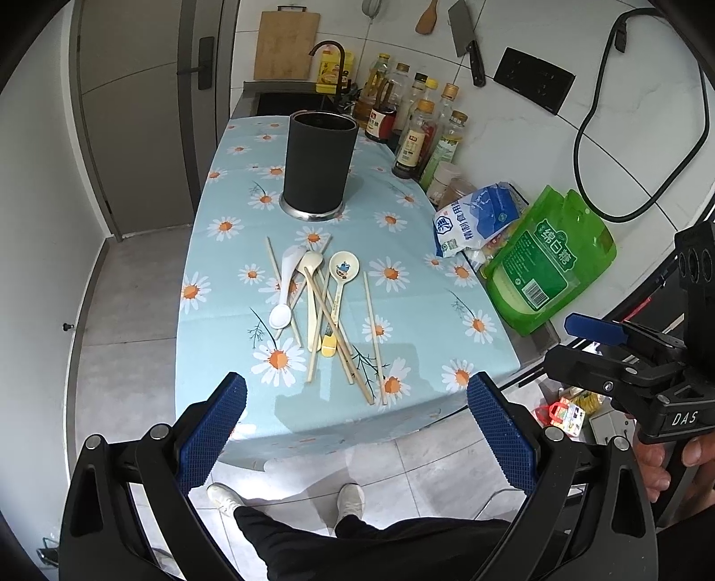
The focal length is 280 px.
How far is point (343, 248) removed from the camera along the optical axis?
0.424m

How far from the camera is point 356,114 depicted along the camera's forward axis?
0.758m

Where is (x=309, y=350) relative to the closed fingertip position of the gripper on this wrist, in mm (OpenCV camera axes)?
(-58, 25, 183)

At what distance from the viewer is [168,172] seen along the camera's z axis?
114.5 centimetres

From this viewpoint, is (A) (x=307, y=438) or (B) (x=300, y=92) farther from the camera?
(B) (x=300, y=92)

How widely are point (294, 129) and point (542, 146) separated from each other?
0.396 meters

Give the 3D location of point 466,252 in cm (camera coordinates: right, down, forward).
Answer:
(19.7, -8.5, 47.6)

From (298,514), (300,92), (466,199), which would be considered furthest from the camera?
(300,92)

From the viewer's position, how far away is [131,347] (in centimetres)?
101.2

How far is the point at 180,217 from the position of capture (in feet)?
4.664

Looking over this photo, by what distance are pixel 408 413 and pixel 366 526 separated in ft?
2.271

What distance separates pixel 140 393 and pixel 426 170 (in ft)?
4.610

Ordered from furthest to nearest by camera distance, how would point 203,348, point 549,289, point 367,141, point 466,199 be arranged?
point 367,141 → point 466,199 → point 549,289 → point 203,348

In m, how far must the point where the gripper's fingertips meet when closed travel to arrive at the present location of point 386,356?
0.208

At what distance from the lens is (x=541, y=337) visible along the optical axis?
386 mm

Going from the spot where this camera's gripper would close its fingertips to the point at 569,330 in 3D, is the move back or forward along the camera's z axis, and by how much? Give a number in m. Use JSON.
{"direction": "forward", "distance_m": 0.051}

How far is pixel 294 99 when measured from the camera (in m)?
0.985

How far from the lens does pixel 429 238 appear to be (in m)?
0.488

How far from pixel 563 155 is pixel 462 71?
1.117 ft

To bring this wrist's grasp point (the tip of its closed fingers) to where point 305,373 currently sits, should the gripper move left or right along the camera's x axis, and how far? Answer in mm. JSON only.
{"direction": "left", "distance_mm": 59}

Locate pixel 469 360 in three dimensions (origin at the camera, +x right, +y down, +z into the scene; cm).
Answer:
(15.2, 8.5, 35.3)

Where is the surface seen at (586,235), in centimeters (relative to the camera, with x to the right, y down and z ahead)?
(31.0, -8.6, 27.6)

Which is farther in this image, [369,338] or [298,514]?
[298,514]

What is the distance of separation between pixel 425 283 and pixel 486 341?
0.131m

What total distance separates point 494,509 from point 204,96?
2.436 metres

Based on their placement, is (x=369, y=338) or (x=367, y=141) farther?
(x=367, y=141)

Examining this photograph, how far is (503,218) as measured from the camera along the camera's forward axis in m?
0.387
